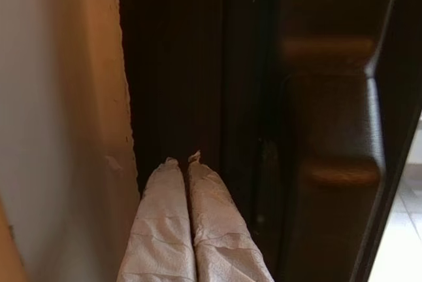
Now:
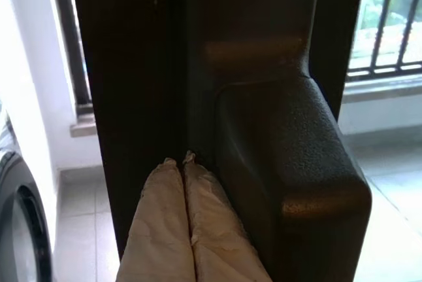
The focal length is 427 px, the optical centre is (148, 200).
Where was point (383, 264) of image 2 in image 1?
out of view
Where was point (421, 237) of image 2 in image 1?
out of view
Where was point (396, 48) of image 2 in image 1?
out of view
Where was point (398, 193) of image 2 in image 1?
out of view
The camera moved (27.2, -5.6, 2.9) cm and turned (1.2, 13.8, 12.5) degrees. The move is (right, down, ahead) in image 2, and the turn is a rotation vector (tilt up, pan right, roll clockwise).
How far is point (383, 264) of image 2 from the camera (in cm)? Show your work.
In image 1: out of view, so can't triangulate
Depth: about 148.3 cm
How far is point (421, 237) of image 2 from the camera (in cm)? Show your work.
In image 1: out of view, so can't triangulate
Depth: about 156.2 cm
